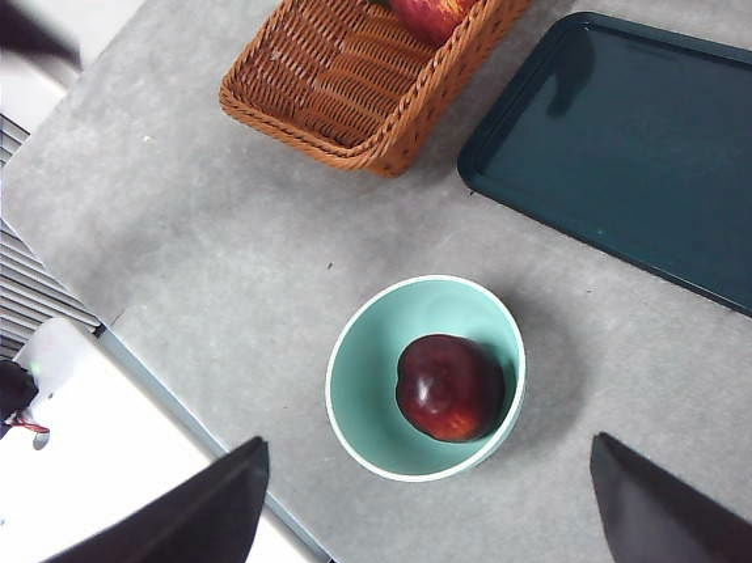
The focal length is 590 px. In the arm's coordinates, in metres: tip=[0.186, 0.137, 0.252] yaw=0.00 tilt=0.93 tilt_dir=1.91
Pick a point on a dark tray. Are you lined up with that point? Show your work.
Dark tray: at (679, 153)
Going straight down, the gripper lands at: (602, 558)
Offset right in the image ≈ 0.079 m
Offset up in the image ≈ 0.237 m
Image right, in the arm's axes = (cos(yaw), sin(yaw)) = (cos(0.00), sin(0.00)) = (1.000, 0.000)
Image up, in the arm's axes = (-sin(yaw), cos(yaw)) = (0.000, 1.000)
Move = offset right × image right + offset up × image up = 0.079 × (1.000, 0.000) + 0.237 × (0.000, 1.000) = (0.079, 0.237) m
New position = tip + move = (0.186, 0.137) + (0.079, 0.237) = (0.265, 0.374) m
Distance to move = √(0.079² + 0.237²) = 0.250 m
Lined up (within 0.02 m)? 0.250 ≥ 0.02, so no
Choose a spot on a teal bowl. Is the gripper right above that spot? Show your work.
Teal bowl: at (432, 304)
Going straight down, the gripper lands at: (602, 558)
Offset right in the image ≈ -0.081 m
Offset up in the image ≈ 0.147 m
Image right, in the arm's axes = (cos(yaw), sin(yaw)) = (cos(0.00), sin(0.00)) = (1.000, 0.000)
Image up, in the arm's axes = (-sin(yaw), cos(yaw)) = (0.000, 1.000)
Move = offset right × image right + offset up × image up = -0.081 × (1.000, 0.000) + 0.147 × (0.000, 1.000) = (-0.081, 0.147) m
New position = tip + move = (0.186, 0.137) + (-0.081, 0.147) = (0.105, 0.284) m
Distance to move = √((-0.081)² + 0.147²) = 0.168 m
Lined up (within 0.02 m)? 0.168 ≥ 0.02, so no
